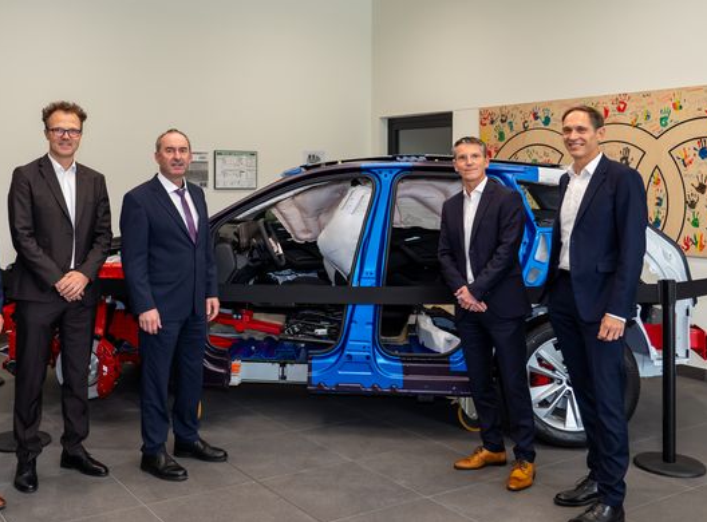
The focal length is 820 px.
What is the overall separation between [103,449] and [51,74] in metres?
4.30

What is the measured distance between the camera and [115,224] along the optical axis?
769 centimetres

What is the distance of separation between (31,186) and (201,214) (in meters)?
0.76

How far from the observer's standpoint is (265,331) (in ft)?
15.1

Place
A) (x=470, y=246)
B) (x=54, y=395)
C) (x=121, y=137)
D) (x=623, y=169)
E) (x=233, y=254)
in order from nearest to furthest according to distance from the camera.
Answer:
(x=623, y=169) < (x=470, y=246) < (x=233, y=254) < (x=54, y=395) < (x=121, y=137)

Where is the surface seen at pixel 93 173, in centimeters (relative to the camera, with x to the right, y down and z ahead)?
(-119, -40, 376)

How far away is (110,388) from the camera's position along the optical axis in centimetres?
470

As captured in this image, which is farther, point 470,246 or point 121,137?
point 121,137

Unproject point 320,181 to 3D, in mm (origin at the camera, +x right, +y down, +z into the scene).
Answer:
(-175, -424, 4403)

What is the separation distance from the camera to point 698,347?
4.47m

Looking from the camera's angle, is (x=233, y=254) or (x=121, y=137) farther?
(x=121, y=137)

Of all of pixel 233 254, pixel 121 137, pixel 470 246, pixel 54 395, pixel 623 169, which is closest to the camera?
pixel 623 169

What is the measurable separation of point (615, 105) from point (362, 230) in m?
3.10

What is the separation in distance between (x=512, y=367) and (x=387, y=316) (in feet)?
3.12

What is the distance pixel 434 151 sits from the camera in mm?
8562

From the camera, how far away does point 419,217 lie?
438 centimetres

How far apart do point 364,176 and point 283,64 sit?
461cm

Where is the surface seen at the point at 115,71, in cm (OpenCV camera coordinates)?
(-220, -176, 768)

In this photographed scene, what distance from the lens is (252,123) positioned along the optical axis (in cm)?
847

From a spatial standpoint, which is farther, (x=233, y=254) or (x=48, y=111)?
(x=233, y=254)

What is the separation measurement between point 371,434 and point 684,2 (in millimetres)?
3878

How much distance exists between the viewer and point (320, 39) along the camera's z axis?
28.8ft

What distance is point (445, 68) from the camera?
8138 millimetres
